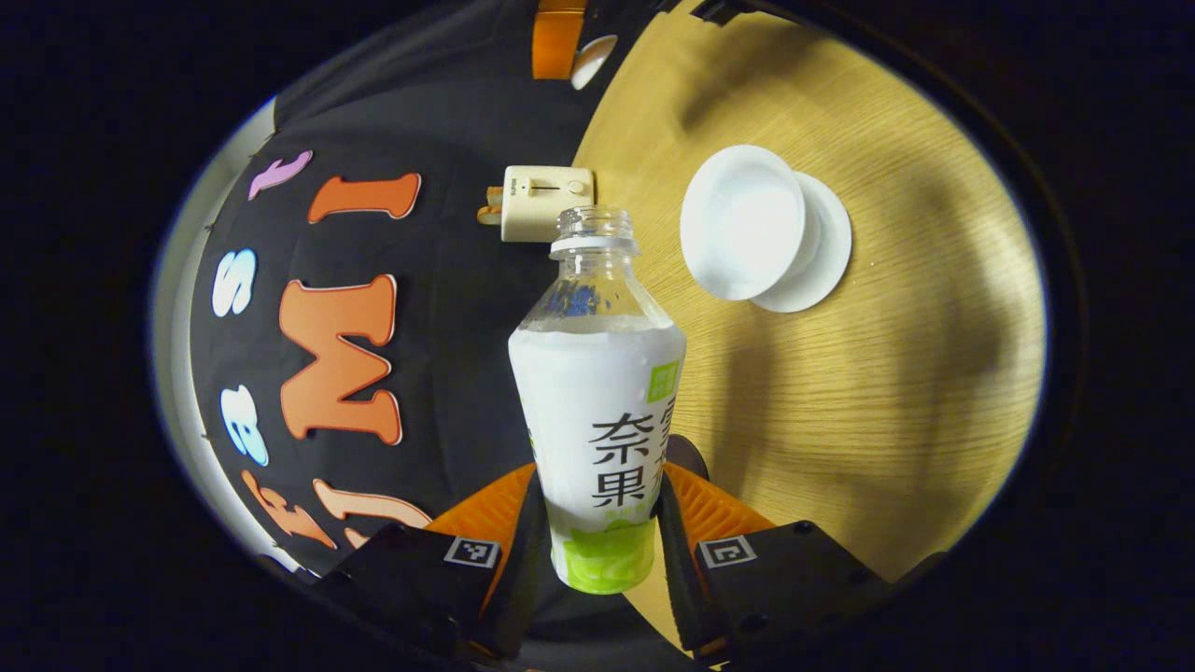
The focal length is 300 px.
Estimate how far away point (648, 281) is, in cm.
32.5
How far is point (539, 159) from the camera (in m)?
0.642
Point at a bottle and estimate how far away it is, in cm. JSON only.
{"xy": [595, 342], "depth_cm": 7.7}
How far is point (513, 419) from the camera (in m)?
0.532
